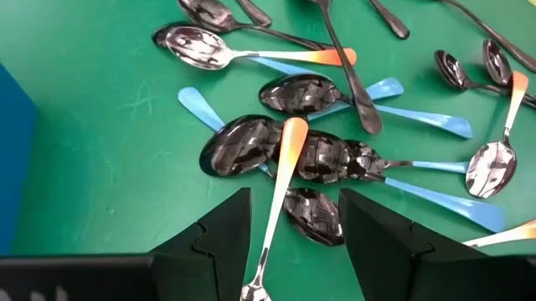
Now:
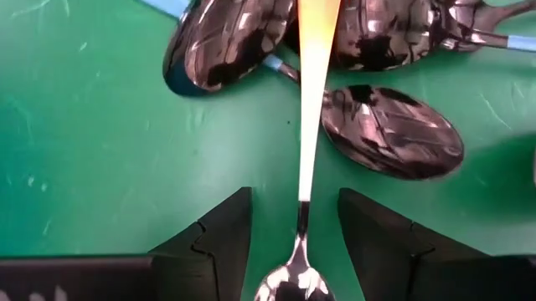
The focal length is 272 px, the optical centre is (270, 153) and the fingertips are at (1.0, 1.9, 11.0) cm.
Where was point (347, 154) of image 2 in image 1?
[293, 225]
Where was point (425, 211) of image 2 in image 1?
[329, 272]
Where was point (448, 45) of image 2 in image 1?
[355, 176]
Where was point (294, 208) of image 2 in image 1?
[260, 251]
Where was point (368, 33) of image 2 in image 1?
[318, 160]
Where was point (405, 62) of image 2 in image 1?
[335, 180]
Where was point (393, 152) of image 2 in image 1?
[312, 225]
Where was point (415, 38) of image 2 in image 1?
[341, 169]
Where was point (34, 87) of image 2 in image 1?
[120, 151]
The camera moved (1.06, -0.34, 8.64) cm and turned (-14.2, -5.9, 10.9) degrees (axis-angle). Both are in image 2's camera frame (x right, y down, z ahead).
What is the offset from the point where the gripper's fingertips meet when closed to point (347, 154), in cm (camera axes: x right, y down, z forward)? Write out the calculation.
Same point in image 1: (293, 225)
Lens distortion: small
With the camera's turn undone = (293, 225) rotated by (14.2, 5.9, -10.9) degrees = (327, 149)
Disparity in x = 327 - 347 = -20 px
Pixels from centre = 327 - 270 = 57 px
Depth = (focal length × move right - pixels from centre × move ahead) / disparity = (272 × 1.06 - 57 × 8.64) / (-20) = (288.32 - 492.48) / (-20) = -204.16 / (-20) = 10.2 cm
Right of the camera = (x - centre x) × depth / focal length = (347 - 270) × 10.2 / 272 = 2.9 cm
Down from the camera = (y - centre y) × depth / focal length = (154 - 153) × 10.2 / 272 = 0.0 cm
Offset = (right, down, depth) - fingertips = (2.9, 0.0, 10.2) - (1.0, 1.9, 11.0) = (1.9, -1.9, -0.8) cm
Is that point where the fingertips would close? no
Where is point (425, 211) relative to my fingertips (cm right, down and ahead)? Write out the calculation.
Same point in image 1: (329, 272)
Lens distortion: small
With the camera's turn undone = (329, 272) rotated by (14.2, 5.9, -10.9) degrees = (369, 186)
Disparity in x = 369 - 425 = -56 px
Pixels from centre = 369 - 270 = 99 px
Depth = (focal length × move right - pixels from centre × move ahead) / disparity = (272 × 1.06 - 99 × 8.64) / (-56) = (288.32 - 855.36) / (-56) = -567.04 / (-56) = 10.1 cm
Right of the camera = (x - centre x) × depth / focal length = (425 - 270) × 10.1 / 272 = 5.8 cm
Down from the camera = (y - centre y) × depth / focal length = (211 - 153) × 10.1 / 272 = 2.2 cm
Offset = (right, down, depth) - fingertips = (5.8, 2.2, 10.1) - (1.0, 1.9, 11.0) = (4.8, 0.3, -0.9) cm
Is that point where the fingertips would close? maybe
